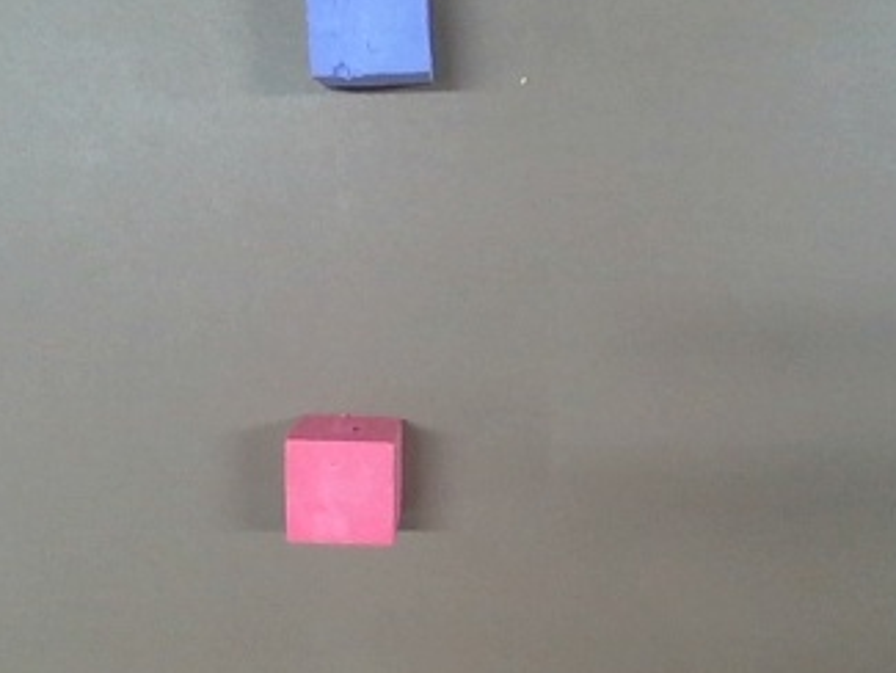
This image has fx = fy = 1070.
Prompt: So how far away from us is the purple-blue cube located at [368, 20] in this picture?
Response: Close to 53.9 centimetres.

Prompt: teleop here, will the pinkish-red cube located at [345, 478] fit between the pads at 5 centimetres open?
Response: No

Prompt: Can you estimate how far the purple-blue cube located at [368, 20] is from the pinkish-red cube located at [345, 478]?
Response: Straight line: 24.0 centimetres.

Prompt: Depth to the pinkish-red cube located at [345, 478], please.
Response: Approximately 58.3 centimetres.

